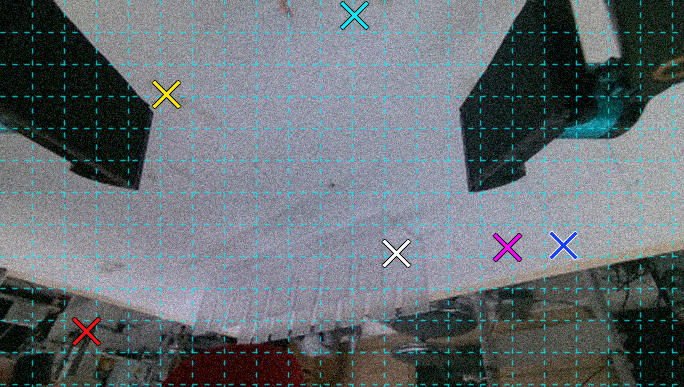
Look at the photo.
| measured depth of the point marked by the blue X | 33.0 centimeters. |
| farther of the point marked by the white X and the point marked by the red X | The point marked by the red X. |
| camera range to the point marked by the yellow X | 21.2 centimeters. |
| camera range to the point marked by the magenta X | 33.9 centimeters. |
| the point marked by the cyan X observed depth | 16.7 centimeters. |
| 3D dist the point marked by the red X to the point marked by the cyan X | 238.0 centimeters. |
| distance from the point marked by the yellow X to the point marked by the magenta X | 31.7 centimeters. |
